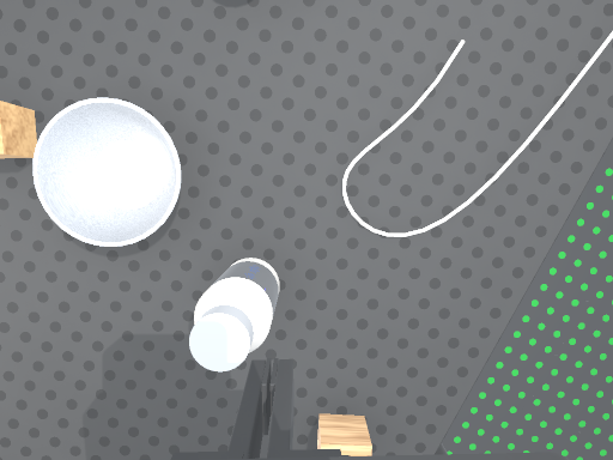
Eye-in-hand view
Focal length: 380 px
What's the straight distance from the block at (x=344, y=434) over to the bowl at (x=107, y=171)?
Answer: 10.4 inches
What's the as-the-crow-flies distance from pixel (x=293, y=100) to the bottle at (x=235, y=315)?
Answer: 6.7 inches
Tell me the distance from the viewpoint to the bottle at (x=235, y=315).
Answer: 7.4 inches
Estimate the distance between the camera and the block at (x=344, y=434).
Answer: 11.2 inches
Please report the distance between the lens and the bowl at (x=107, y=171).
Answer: 11.2 inches
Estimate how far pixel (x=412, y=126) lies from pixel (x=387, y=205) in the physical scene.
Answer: 2.4 inches
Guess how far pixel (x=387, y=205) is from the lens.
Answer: 11.5 inches
